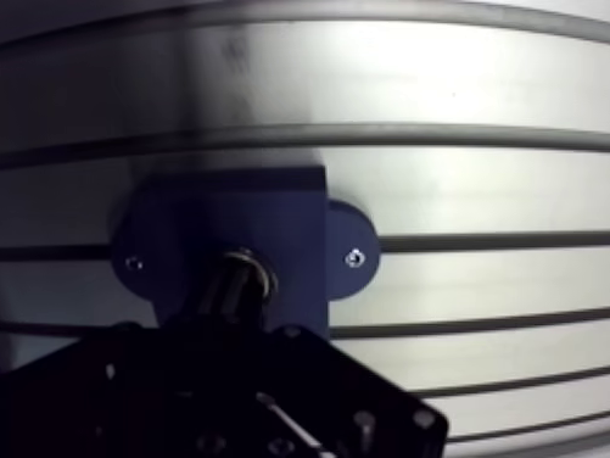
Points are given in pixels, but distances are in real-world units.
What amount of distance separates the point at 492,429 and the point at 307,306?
175 mm

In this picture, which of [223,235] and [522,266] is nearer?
[223,235]

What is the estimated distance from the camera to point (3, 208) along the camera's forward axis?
0.640 feet

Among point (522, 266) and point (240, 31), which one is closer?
point (240, 31)

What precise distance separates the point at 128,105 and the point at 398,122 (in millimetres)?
107

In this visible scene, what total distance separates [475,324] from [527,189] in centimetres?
7.9

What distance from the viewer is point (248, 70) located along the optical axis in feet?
0.548

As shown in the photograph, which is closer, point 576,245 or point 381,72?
point 381,72

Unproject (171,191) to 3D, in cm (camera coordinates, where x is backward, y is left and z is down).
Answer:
(-17.1, 5.0, -1.4)

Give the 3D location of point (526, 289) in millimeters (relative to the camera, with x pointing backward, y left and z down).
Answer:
(-214, -111, 30)

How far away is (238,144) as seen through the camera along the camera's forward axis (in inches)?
7.29

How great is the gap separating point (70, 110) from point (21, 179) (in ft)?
0.151

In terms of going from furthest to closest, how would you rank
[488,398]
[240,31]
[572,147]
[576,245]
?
[488,398] > [576,245] > [572,147] > [240,31]

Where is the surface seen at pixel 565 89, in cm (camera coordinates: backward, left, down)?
(-16.7, -10.8, -5.9)

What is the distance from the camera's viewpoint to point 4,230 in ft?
0.658

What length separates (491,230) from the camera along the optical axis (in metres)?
0.199

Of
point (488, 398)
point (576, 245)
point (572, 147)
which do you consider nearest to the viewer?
point (572, 147)

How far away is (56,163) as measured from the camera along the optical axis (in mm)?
185

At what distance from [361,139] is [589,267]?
0.138 meters

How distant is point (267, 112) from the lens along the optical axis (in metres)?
0.175

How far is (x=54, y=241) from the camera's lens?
203 millimetres

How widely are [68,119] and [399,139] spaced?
138mm

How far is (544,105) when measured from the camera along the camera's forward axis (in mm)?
170
